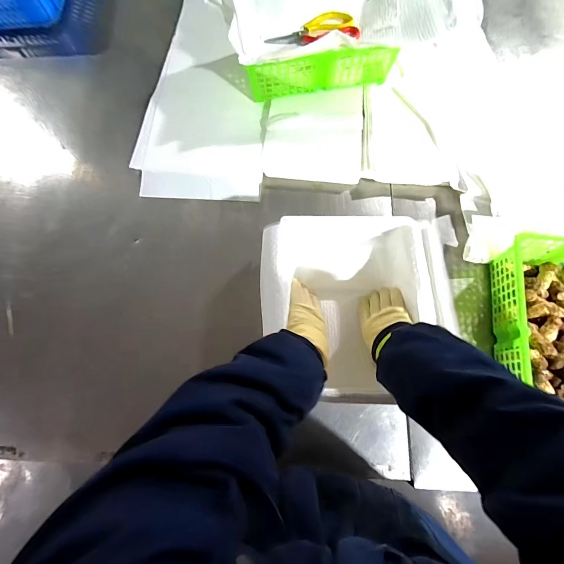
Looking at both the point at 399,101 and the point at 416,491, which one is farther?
the point at 399,101

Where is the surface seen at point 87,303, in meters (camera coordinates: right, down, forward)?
(-0.393, 0.043, 0.626)

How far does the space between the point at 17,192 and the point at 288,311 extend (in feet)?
2.190

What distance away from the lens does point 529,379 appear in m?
0.468

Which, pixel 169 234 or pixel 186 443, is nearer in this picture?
pixel 186 443

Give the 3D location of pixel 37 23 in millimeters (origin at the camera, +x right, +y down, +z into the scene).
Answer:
(-641, -678, 814)

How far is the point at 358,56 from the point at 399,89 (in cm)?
13.7

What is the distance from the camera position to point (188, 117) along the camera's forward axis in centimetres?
72.9

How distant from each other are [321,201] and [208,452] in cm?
54.6

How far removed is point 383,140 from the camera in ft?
2.223

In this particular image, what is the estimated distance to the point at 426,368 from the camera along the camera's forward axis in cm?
34.0

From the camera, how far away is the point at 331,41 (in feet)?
1.912

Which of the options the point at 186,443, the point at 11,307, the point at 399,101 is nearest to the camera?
the point at 186,443

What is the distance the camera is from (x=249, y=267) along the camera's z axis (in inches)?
25.78

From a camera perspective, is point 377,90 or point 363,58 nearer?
point 363,58

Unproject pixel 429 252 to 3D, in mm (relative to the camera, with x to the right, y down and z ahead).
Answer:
(234, -47, 492)

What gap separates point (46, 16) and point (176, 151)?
1.827ft

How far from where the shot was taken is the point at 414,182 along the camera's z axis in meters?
0.671

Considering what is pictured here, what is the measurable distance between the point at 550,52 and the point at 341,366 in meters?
0.932

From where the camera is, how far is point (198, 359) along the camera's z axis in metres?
0.619

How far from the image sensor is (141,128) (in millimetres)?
718

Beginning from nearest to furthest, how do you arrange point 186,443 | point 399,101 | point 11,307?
point 186,443
point 11,307
point 399,101

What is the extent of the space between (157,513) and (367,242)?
0.490m
